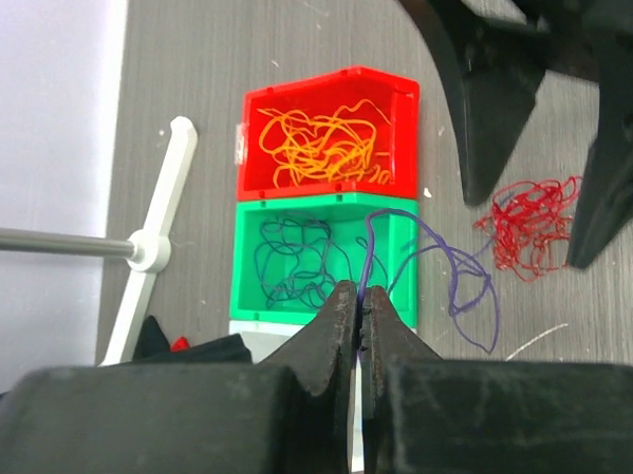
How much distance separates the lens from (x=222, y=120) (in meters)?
0.625

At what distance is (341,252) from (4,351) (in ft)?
1.553

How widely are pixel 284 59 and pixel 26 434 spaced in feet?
1.954

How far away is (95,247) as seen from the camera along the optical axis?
569 mm

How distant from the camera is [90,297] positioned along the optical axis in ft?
2.393

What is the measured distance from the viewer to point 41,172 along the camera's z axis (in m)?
0.683

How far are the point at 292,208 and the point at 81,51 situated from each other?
512 millimetres

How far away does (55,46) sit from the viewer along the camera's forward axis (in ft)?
2.313

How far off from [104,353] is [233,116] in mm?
395

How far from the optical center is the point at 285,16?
0.587 meters

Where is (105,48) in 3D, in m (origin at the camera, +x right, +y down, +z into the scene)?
(-0.337, -0.304, 0.767)

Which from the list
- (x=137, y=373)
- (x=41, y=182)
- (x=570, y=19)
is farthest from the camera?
(x=41, y=182)

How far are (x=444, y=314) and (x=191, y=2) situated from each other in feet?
1.896

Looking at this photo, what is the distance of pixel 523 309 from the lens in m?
0.395

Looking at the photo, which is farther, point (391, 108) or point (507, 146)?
point (391, 108)

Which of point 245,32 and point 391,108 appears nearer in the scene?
point 391,108

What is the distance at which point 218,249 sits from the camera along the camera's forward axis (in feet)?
1.974

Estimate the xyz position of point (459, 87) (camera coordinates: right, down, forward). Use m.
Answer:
(0.064, -0.067, 0.197)

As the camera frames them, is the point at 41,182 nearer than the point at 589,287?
No

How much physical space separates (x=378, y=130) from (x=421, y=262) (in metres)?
0.150

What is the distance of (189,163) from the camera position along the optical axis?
64.5 cm

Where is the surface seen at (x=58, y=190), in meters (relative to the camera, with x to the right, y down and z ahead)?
(-0.372, -0.068, 0.702)

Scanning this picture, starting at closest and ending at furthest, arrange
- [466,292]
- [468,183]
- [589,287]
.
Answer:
[468,183]
[589,287]
[466,292]
